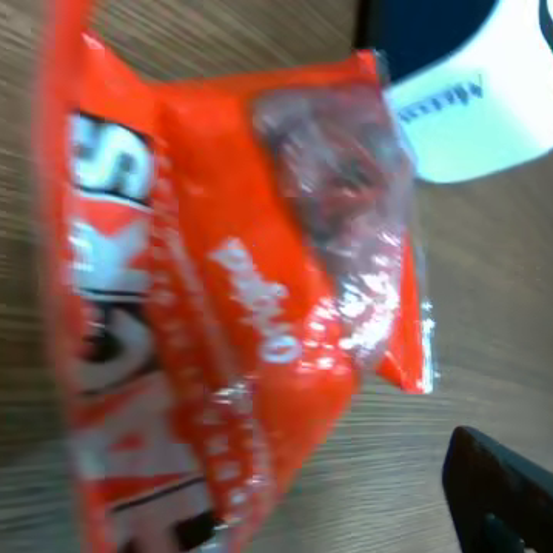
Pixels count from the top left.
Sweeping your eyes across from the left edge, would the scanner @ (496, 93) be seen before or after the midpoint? After.
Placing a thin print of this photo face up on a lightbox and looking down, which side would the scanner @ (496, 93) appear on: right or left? Right.
